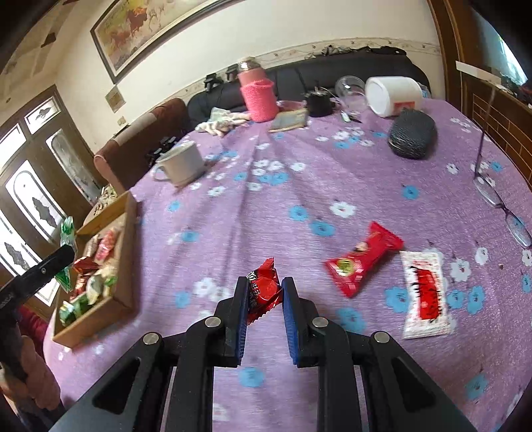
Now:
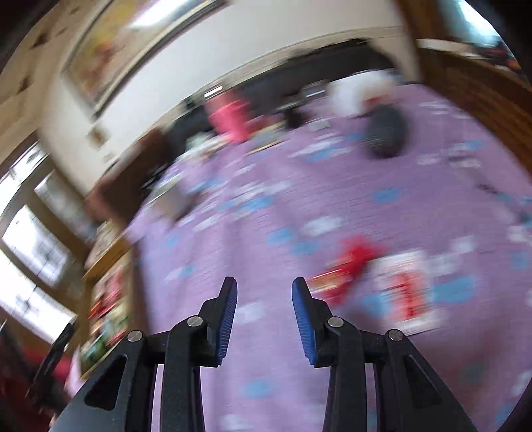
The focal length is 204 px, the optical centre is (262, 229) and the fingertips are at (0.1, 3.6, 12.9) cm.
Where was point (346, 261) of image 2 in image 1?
[362, 249]
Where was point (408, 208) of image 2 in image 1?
[429, 209]
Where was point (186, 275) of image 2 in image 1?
[186, 242]
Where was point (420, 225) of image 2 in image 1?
[439, 228]
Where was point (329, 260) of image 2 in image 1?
[344, 245]
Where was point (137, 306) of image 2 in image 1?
[128, 268]
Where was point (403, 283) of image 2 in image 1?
[420, 281]
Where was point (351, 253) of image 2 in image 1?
[369, 242]
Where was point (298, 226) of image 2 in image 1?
[314, 208]
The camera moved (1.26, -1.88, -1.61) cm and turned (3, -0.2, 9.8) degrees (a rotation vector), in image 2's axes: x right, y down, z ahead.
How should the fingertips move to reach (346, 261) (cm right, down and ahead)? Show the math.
Same point in image 1: (362, 249)
Lens distortion: too large to triangulate
Depth by eye ≈ 16.4 cm
Right of the camera ≈ 7.2 cm
Down from the camera ≈ 2.8 cm
From the fingertips = (right, down, depth) - fingertips = (7.2, 2.8, 16.4) - (0.1, 3.6, 12.9) = (7.1, -0.8, 3.5) cm
Would closing now pinch that exact spot? no
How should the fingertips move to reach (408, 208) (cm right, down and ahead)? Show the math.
Same point in image 1: (429, 209)
Lens distortion: too large to triangulate
Depth by eye ≈ 17.7 cm
Right of the camera ≈ 15.6 cm
Down from the camera ≈ -2.3 cm
From the fingertips = (right, down, depth) - fingertips = (15.6, -2.3, 17.7) - (0.1, 3.6, 12.9) = (15.5, -5.9, 4.8) cm
Would closing now pinch that exact spot? no
